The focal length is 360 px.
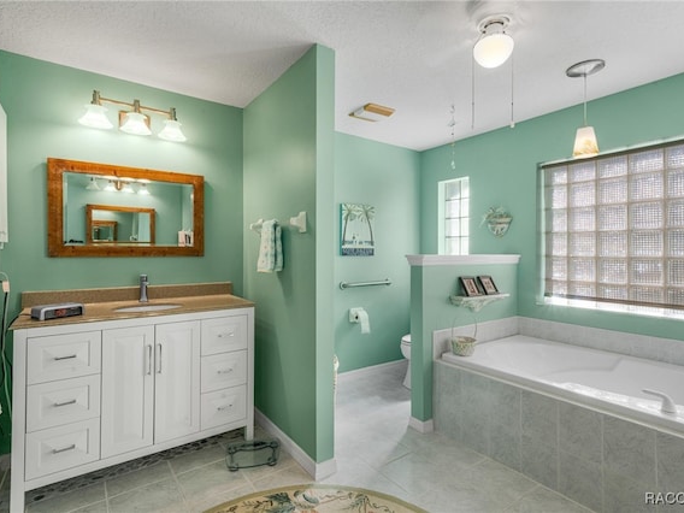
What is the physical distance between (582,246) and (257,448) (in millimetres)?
3016

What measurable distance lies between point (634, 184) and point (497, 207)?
1.10 meters

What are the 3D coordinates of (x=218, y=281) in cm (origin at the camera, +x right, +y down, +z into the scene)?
(-103, 21, 302)

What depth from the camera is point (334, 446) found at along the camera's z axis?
92.4 inches

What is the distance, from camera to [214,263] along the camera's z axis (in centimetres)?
300

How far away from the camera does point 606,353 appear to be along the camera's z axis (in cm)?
274

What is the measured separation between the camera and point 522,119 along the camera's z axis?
3305 mm

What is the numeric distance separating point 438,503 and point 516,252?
236 cm

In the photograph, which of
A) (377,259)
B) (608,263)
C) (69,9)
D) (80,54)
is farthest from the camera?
(377,259)

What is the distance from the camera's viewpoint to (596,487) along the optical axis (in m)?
1.84

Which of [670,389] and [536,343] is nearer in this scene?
[670,389]

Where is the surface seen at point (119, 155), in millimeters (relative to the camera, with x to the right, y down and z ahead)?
(-1596, -724, 2616)

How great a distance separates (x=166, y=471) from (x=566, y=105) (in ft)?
13.2

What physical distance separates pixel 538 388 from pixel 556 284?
1.37m

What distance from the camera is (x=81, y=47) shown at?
2.20 m

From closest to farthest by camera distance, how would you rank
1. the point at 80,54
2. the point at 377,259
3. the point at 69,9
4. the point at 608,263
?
the point at 69,9
the point at 80,54
the point at 608,263
the point at 377,259

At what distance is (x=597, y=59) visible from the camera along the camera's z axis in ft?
7.38

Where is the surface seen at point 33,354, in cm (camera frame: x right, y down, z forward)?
(-154, 49, 183)

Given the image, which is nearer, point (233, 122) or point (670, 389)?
point (670, 389)

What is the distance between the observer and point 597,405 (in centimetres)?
189

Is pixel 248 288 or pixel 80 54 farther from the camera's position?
pixel 248 288

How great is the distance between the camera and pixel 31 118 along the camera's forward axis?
7.66 ft

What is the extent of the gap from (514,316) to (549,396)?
1.40 meters
